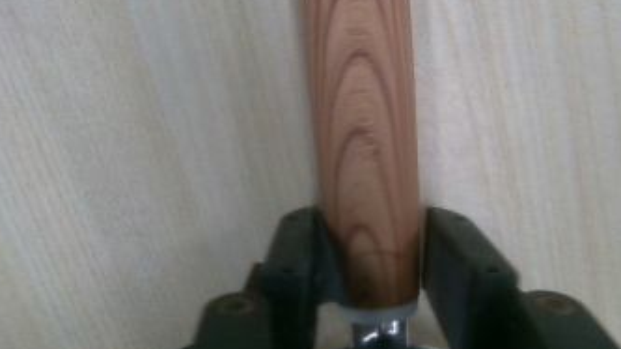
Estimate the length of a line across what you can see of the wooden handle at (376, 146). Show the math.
Physical size ≈ 2.1 cm
Opposite edges: (317, 151), (415, 143)
Size in the image = √((415 − 317)² + (151 − 143)²) = 98 px
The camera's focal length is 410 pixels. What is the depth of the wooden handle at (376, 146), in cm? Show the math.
Depth = focal length × physical size / size in the image = 410 × 2.1 / 98 = 8.8 cm
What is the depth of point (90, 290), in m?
0.120
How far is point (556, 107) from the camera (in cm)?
11.0
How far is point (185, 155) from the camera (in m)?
0.111
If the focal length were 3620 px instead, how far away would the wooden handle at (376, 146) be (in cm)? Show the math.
Depth = focal length × physical size / size in the image = 3620 × 2.1 / 98 = 77.6 cm
